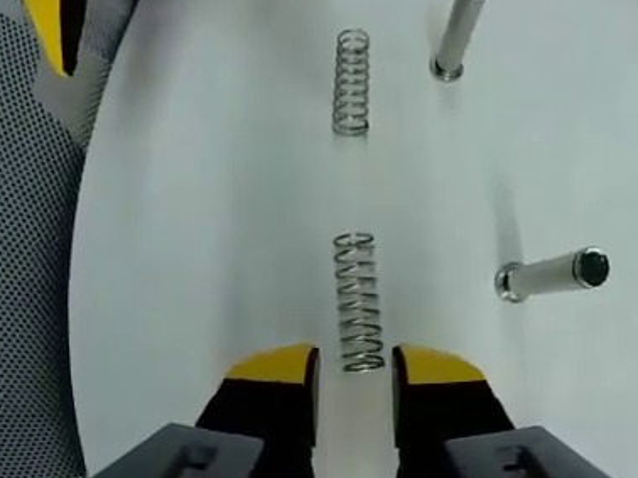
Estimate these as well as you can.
does the camera sit more than 39 cm from pixel (x=81, y=54) -> No
Distance between pixel (x=483, y=154) and pixel (x=81, y=54) please
No need to be exact. -> Approx. 25 cm
Camera-to-pixel (x=483, y=154) range? No need to be exact. -> Approx. 14 cm
Compute the depth of pixel (x=91, y=384) in camera coordinates. No need to be exact. -> Approx. 14 cm
Estimate the distance from the camera to pixel (x=63, y=367). No need to be exact. -> Approx. 17 cm
How far away does pixel (x=162, y=164) sit from the point where this was shot? No need to be exact. -> Approx. 16 cm
Check: pixel (x=519, y=68) nearer than 7 cm to camera? -> No
